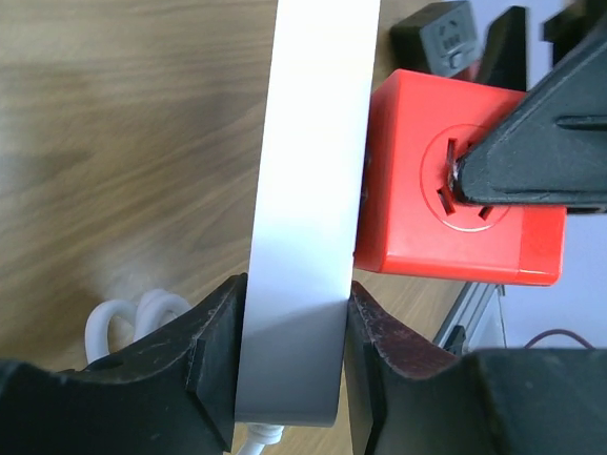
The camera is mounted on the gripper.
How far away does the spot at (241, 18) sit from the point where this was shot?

The camera's distance to the spot at (241, 18) comes out to 26.6 cm.

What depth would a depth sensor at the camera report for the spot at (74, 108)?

From where the picture was taken, the spot at (74, 108) is about 18.3 cm away.

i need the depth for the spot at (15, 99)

The camera is separated from the spot at (15, 99) by 16.6 cm.

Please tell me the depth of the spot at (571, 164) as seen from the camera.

The spot at (571, 164) is at a depth of 11.6 cm.

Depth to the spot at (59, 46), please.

The camera depth at the spot at (59, 46) is 18.0 cm.

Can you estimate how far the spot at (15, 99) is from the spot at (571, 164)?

The distance from the spot at (571, 164) to the spot at (15, 99) is 20.1 cm.

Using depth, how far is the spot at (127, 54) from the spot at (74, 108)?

The distance separating the spot at (127, 54) and the spot at (74, 108) is roughly 4.2 cm.

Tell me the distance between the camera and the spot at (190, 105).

The spot at (190, 105) has a depth from the camera of 23.3 cm.

